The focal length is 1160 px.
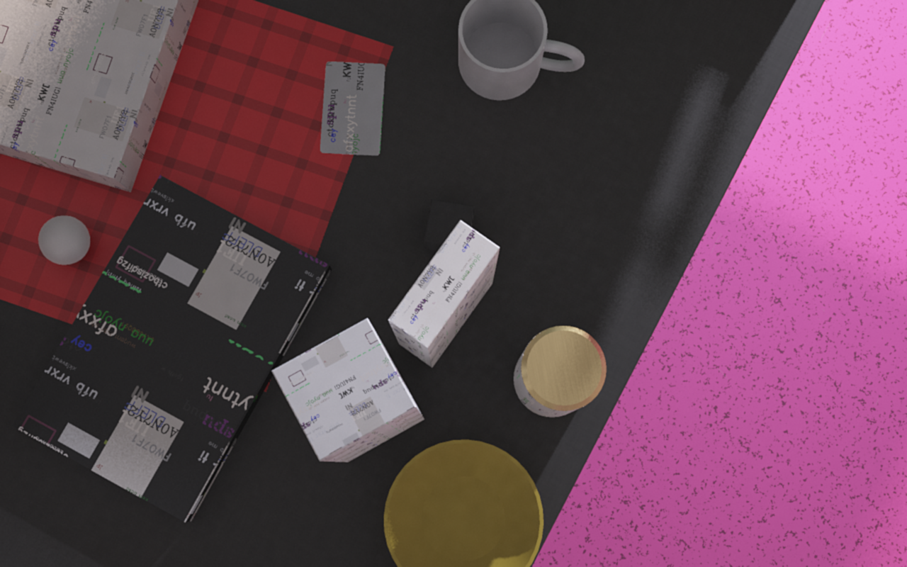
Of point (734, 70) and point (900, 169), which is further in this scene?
point (900, 169)

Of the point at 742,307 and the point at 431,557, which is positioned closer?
the point at 431,557

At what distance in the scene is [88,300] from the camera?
100.3 cm

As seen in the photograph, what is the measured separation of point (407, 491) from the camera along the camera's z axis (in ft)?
3.23

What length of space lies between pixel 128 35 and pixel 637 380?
36.15 inches

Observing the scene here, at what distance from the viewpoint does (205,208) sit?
101.6 cm

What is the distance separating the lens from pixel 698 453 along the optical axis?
1.64 m

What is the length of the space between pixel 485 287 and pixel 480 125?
16.4cm

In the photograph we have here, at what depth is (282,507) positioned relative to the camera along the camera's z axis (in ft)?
3.28

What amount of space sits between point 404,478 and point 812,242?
937 mm

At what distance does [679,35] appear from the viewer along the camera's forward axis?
3.496ft

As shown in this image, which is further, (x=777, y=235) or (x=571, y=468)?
(x=777, y=235)

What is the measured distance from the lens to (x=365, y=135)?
1049 mm

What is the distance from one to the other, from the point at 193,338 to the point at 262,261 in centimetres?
8.9

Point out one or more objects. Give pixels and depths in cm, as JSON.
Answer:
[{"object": "ball", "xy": [64, 239], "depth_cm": 99.3}, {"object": "card", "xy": [352, 108], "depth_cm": 105.3}]

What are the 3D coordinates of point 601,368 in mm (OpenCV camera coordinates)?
(115, 65, 896)

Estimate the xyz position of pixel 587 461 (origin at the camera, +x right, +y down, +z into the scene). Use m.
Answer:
(0.190, 0.252, 1.642)

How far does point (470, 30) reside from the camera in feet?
3.44
